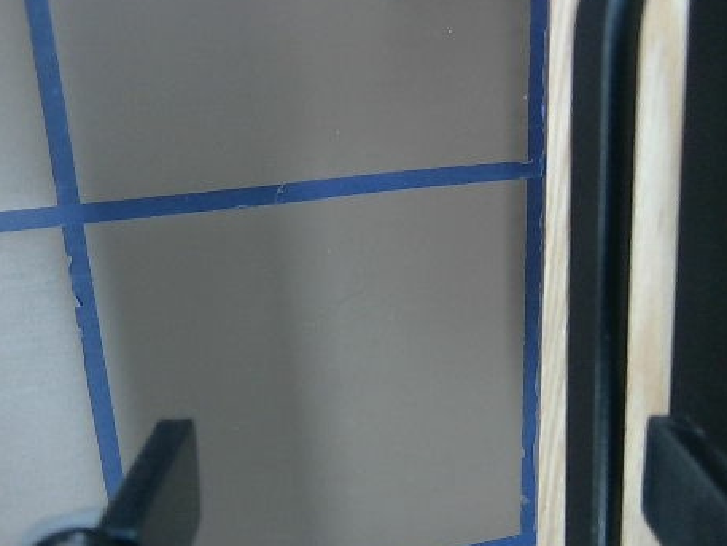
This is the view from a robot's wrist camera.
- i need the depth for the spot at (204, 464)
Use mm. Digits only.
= 403
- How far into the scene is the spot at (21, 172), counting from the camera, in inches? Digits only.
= 13.3
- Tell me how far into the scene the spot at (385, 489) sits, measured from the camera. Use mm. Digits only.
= 434
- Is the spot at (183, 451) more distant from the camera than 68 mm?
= yes
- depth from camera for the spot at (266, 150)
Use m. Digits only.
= 0.360
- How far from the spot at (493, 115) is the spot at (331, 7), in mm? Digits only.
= 99
